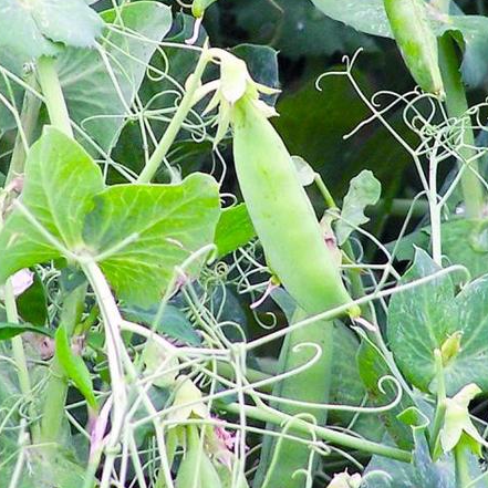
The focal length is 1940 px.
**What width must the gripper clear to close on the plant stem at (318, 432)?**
0.3 centimeters wide.

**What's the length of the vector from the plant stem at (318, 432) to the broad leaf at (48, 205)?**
Just about 9.0 centimeters.

